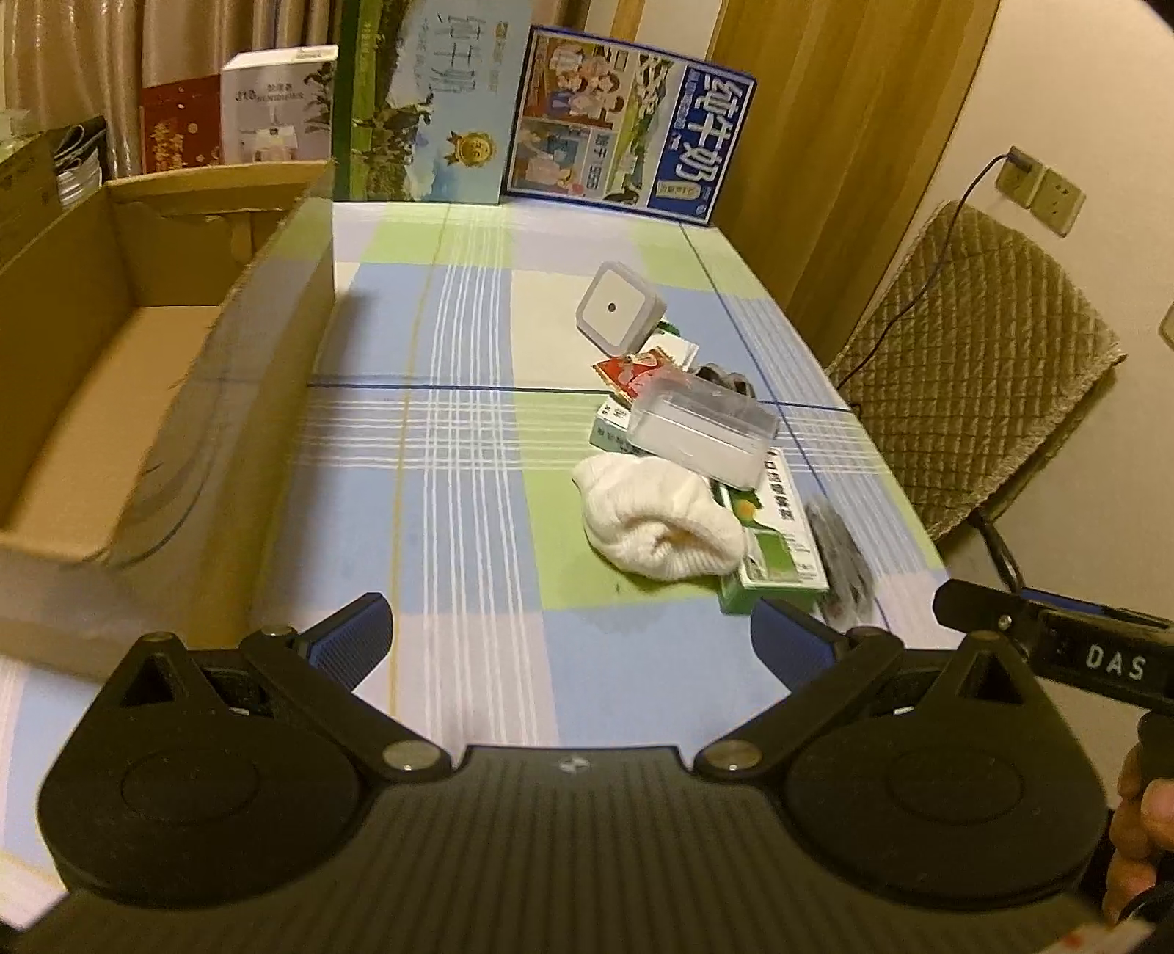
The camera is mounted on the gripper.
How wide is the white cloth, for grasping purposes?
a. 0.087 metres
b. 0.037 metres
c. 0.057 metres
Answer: a. 0.087 metres
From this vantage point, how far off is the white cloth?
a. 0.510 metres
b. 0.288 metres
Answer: b. 0.288 metres
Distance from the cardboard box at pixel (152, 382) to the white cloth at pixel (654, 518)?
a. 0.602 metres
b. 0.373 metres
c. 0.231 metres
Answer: b. 0.373 metres
